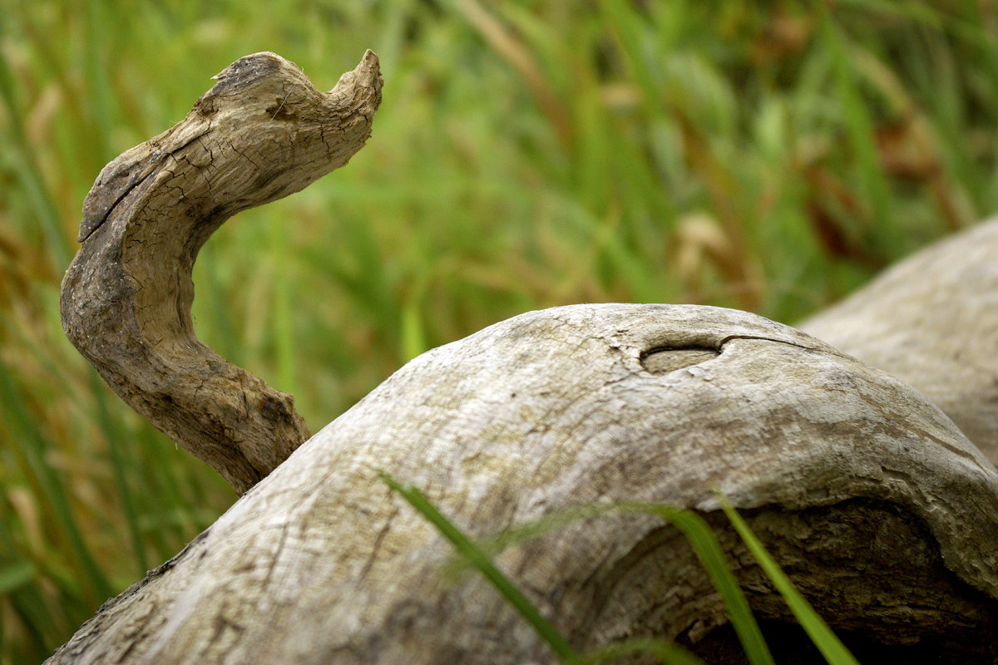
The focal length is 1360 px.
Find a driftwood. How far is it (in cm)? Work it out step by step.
Position in the image: (170, 233)
Edge pixels: (150, 419), (266, 54)
Apparent size = sqrt((266 - 150)^2 + (419 - 54)^2) = 383 px
Physical size: about 17.0 cm
Depth = focal length * physical size / apparent size = 1360 * 17.0 / 383 = 60.4 cm
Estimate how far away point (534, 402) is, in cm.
58.2
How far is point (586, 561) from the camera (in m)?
0.544
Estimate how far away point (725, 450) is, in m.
0.574
